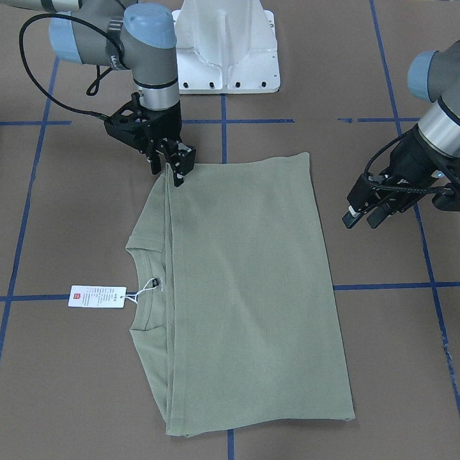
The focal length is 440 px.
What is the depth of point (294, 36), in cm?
112.1
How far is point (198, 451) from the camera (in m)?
0.722
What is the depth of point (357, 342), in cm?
80.8
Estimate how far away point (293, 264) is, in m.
0.852
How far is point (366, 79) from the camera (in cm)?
107.0
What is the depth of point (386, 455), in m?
0.729
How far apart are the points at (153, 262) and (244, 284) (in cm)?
17.8
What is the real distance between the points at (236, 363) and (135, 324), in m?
0.195
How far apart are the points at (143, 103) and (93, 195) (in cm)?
25.6
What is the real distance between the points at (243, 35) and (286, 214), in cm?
42.7
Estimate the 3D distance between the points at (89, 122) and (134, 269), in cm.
36.7
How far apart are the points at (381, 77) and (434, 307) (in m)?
0.572
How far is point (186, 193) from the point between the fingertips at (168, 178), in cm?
5.0
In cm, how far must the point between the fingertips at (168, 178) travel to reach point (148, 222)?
10.2
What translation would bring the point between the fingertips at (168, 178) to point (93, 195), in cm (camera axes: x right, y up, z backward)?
-15.2, -3.6, 0.7
